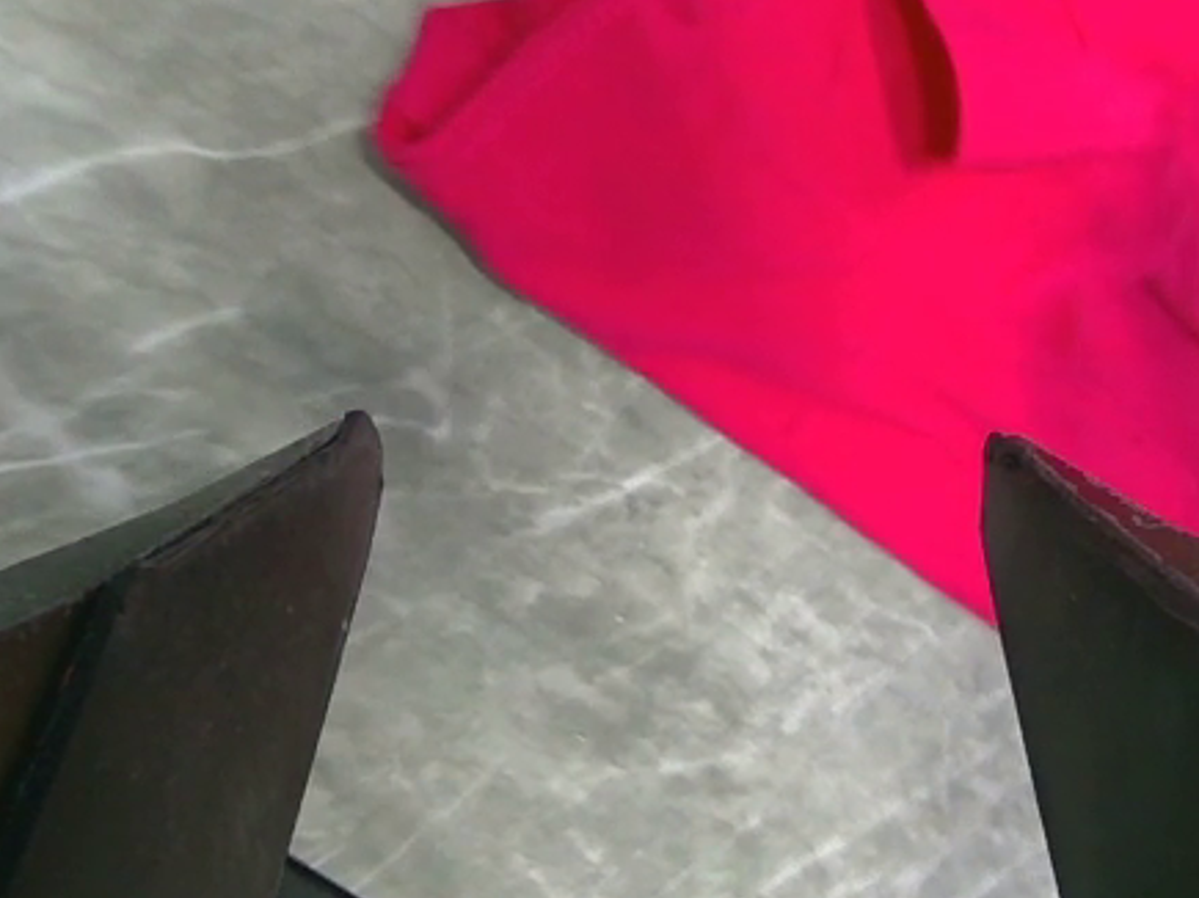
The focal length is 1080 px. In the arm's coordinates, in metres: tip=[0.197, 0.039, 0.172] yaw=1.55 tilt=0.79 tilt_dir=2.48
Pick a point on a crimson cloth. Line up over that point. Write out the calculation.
Crimson cloth: at (880, 144)
Going straight down, the gripper lands at: (382, 241)
Error right in the image ≈ 0.155 m
Error up in the image ≈ 0.019 m
Image right, in the arm's axes = (cos(yaw), sin(yaw)) = (cos(1.55), sin(1.55)) = (0.021, 1.000)
Image up, in the arm's axes = (-sin(yaw), cos(yaw)) = (-1.000, 0.021)
Move = error right × image right + error up × image up = 0.155 × (0.021, 1.000) + 0.019 × (-1.000, 0.021) = (-0.016, 0.155) m
Target = tip + move = (0.197, 0.039) + (-0.016, 0.155) = (0.181, 0.194) m
Distance to move = √((-0.016)² + 0.155²) = 0.156 m
Already lined up (within 0.02 m)? 0.156 ≥ 0.02, so no
